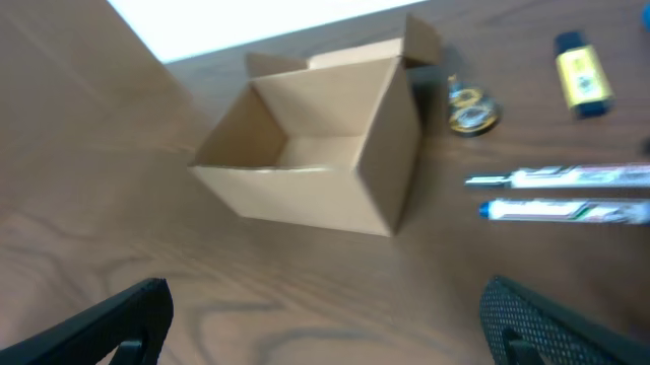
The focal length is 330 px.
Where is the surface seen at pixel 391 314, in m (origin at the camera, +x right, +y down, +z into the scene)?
(0.055, 0.105, 0.258)

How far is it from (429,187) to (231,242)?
229mm

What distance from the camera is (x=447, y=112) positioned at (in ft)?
1.209

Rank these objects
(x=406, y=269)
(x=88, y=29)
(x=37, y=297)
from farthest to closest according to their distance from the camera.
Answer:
(x=88, y=29), (x=37, y=297), (x=406, y=269)

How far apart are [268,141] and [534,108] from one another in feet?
0.982

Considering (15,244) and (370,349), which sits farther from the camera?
(15,244)

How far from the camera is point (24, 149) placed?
77.6cm

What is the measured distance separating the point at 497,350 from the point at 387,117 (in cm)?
21.5

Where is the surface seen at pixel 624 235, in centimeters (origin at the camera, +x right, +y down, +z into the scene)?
(20.9, 3.8, 22.6)

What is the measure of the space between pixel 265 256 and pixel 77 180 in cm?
57.4

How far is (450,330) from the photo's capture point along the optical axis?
23.5 cm

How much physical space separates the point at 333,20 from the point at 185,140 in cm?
37.0

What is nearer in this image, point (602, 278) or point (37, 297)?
point (602, 278)

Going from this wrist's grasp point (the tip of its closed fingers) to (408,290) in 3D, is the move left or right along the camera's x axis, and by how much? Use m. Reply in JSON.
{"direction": "right", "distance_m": 0.070}

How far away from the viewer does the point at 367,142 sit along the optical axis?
24.6 cm

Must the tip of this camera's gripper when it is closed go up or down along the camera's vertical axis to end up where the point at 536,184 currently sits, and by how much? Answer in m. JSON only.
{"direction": "up", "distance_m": 0.032}

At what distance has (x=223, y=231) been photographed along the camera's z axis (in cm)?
39.9

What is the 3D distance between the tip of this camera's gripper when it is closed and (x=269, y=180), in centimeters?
19.9

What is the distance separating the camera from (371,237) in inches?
12.14

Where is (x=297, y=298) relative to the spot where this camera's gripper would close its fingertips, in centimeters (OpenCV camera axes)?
(-2.3, 7.3, 20.7)

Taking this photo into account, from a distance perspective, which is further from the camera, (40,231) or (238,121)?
(40,231)

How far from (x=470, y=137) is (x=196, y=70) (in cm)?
70.3

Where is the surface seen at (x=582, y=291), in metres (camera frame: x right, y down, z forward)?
(0.173, 0.073, 0.216)

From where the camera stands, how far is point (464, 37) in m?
0.443

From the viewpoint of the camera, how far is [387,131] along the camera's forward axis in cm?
27.7

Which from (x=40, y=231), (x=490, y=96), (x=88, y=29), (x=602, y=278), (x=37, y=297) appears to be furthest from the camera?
(x=88, y=29)

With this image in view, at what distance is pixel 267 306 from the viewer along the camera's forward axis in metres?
0.309
